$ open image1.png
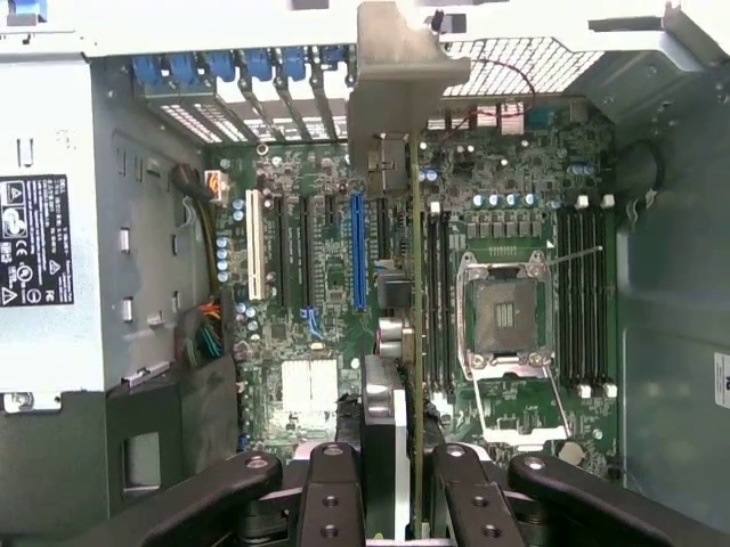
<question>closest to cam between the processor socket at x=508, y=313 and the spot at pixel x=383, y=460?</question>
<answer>spot at pixel x=383, y=460</answer>
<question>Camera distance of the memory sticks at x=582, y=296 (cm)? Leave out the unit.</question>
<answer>35.7</answer>
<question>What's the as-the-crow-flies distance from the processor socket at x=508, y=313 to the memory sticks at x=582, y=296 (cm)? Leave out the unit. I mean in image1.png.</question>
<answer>6.1</answer>
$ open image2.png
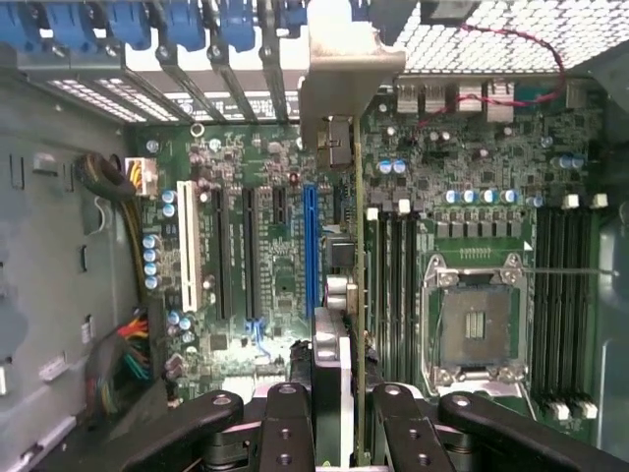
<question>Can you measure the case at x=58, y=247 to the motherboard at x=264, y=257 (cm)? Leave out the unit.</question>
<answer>12.2</answer>
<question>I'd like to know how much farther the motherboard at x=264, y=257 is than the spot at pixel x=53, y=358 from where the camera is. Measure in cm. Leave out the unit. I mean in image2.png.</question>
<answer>8.8</answer>
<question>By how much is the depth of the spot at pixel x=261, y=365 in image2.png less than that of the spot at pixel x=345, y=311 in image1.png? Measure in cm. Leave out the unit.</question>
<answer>9.0</answer>
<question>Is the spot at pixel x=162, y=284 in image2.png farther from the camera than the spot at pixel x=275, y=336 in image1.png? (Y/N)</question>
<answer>N</answer>
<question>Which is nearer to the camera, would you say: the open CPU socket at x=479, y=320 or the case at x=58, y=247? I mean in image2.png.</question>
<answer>case</answer>
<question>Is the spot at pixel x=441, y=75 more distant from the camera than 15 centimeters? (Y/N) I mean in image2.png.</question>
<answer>Y</answer>
